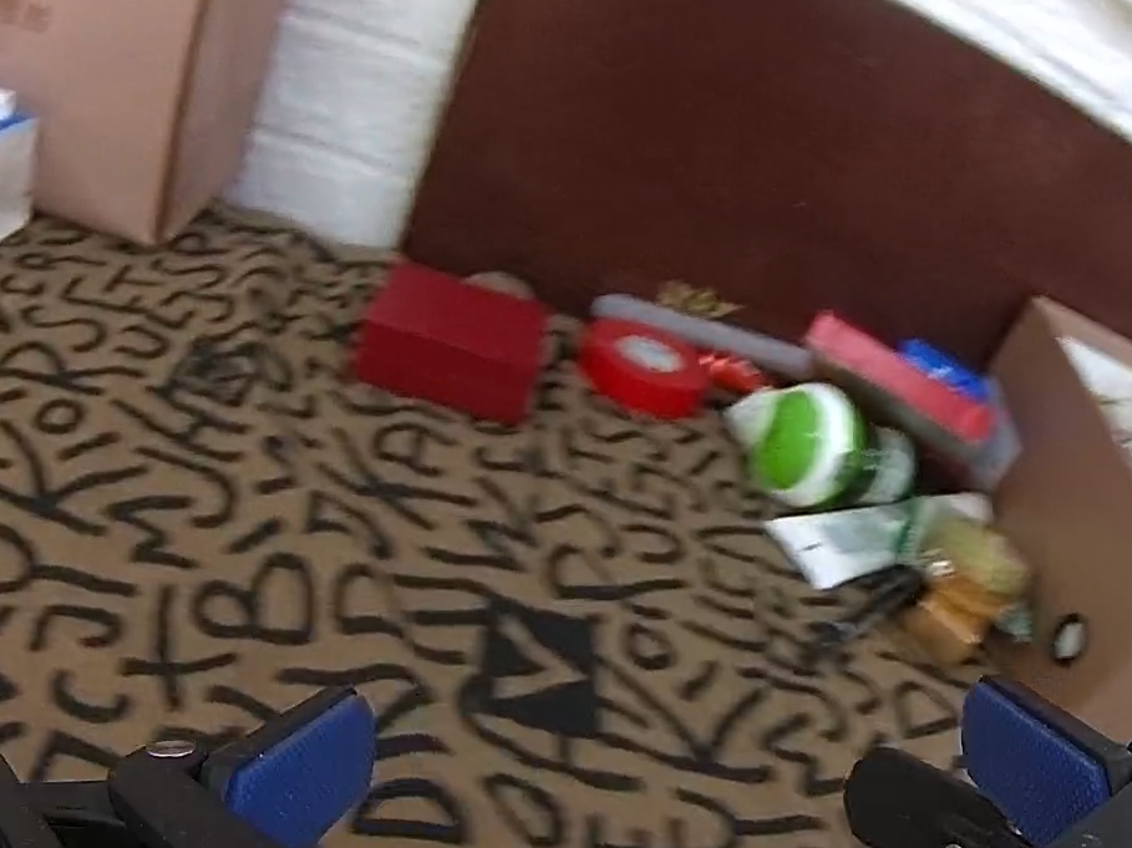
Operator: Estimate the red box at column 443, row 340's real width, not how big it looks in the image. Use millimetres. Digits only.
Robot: 81
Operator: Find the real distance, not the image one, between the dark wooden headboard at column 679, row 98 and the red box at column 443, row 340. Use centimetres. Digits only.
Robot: 20.5
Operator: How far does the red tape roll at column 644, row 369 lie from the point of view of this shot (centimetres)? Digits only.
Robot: 49.0
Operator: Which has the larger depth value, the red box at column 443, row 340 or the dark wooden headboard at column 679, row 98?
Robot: dark wooden headboard
